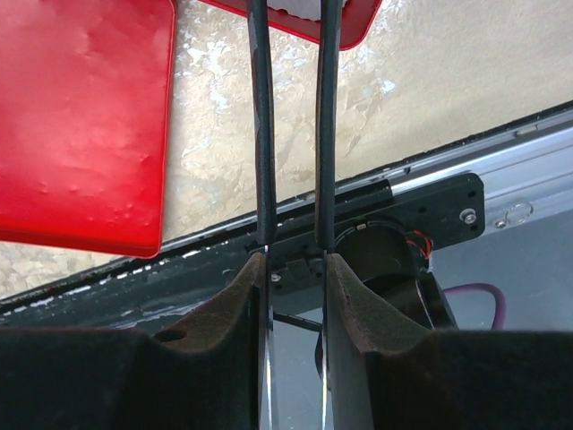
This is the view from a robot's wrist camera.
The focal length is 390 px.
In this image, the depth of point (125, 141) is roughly 26.0 cm.
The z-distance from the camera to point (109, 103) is 24.2 cm.
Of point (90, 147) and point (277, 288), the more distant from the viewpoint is point (277, 288).
